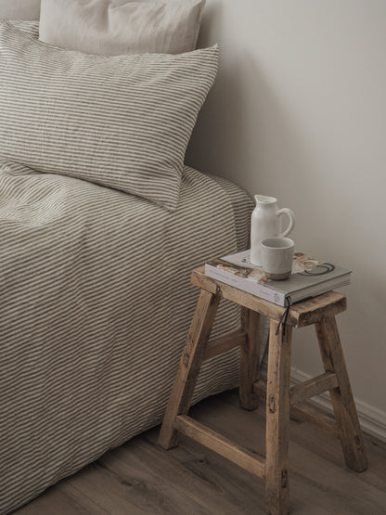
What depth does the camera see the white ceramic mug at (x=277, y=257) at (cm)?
About 189.3 cm

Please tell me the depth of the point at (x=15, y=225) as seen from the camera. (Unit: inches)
About 77.2 in

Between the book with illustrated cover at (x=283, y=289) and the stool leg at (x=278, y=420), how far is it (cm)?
About 26.6 cm

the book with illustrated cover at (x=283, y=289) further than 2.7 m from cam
No

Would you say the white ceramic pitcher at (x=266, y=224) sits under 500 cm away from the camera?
Yes

